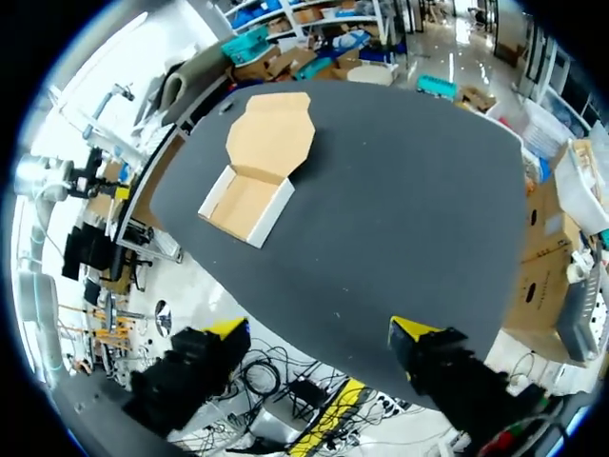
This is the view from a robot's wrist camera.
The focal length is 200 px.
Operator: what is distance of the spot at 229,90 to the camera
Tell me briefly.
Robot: Around 154.1 centimeters.
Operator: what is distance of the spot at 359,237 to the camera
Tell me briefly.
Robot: Around 33.6 centimeters.
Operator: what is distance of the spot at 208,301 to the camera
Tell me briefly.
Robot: Around 129.5 centimeters.
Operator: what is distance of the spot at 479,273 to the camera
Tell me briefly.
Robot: Around 25.5 centimeters.
